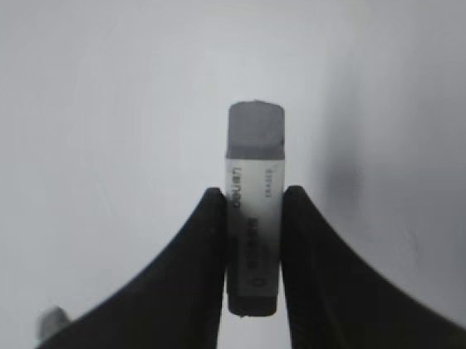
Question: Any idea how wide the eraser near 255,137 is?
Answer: 0.014 m

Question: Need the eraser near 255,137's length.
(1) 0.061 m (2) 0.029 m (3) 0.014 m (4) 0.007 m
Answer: (1) 0.061 m

